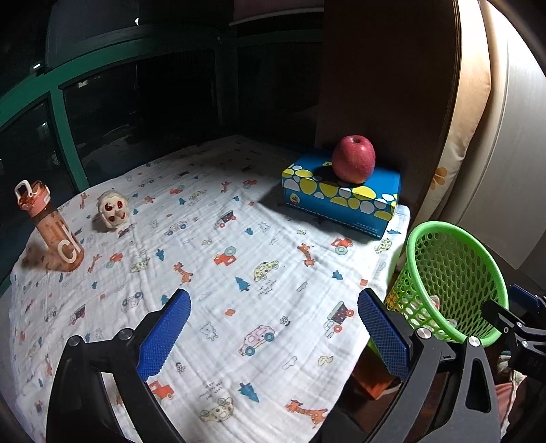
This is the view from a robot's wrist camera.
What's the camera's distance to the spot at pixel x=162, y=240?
about 379 millimetres
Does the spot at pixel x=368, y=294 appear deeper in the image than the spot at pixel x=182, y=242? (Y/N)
N
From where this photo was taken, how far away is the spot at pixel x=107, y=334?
about 226 millimetres
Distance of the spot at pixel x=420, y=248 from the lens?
about 352 millimetres
